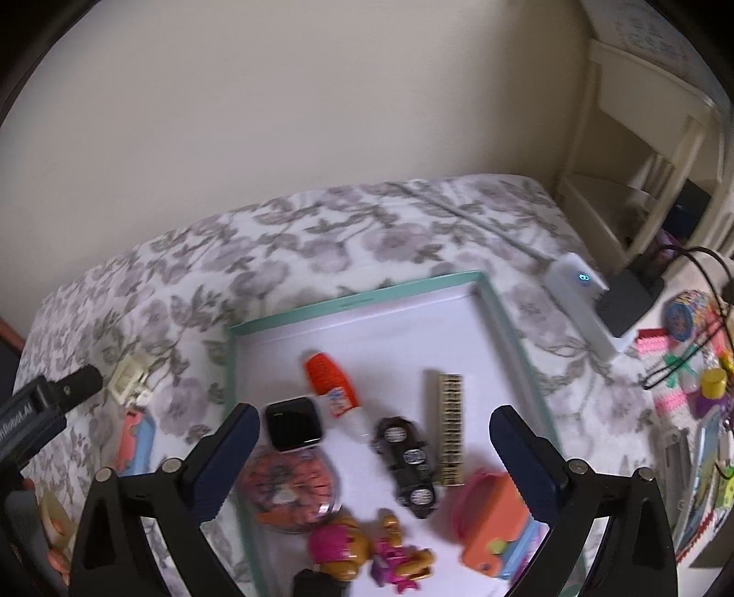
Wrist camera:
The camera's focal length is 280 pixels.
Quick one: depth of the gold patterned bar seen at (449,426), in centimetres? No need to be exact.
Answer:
around 18 cm
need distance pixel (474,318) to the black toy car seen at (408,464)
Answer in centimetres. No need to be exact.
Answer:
around 14 cm
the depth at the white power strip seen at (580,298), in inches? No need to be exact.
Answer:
around 9 in
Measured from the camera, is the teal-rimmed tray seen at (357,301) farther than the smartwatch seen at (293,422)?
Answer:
yes
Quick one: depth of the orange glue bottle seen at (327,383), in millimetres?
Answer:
around 203 mm
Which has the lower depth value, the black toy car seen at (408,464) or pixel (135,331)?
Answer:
the black toy car seen at (408,464)
